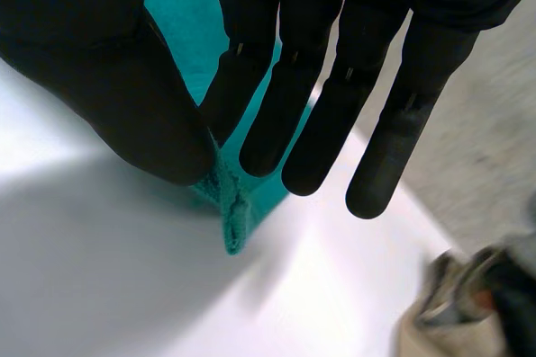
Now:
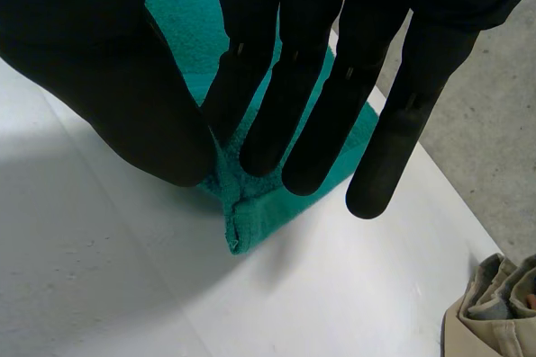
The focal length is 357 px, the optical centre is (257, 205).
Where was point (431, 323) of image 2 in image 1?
[384, 336]
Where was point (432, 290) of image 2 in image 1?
[385, 299]
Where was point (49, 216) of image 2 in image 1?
out of view
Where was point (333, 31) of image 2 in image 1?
hidden
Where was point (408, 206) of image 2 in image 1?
hidden
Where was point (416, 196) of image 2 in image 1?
hidden
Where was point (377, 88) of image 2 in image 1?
hidden
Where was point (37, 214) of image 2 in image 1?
out of view
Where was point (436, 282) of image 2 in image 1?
[388, 289]
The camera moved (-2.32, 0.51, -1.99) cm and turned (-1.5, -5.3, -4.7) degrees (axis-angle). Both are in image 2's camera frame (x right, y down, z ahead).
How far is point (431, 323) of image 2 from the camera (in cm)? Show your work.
Same point in image 1: (384, 336)
Lens distortion: small
With the camera's turn undone = (384, 336) rotated by (1.5, 5.3, 4.7) degrees = (410, 342)
Disparity in x = 410 - 431 = -21 px
Pixels from centre = 410 - 257 = 153 px
Depth = (focal length * move right - pixels from centre * move ahead) / disparity = (357 * (-2.32) - 153 * (-1.99)) / (-21) = (-828.24 - (-304.47)) / (-21) = -523.77 / (-21) = 24.9 cm
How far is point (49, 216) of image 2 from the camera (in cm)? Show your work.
Same point in image 1: out of view, so can't triangulate
Estimated depth ≈ 11.0 cm
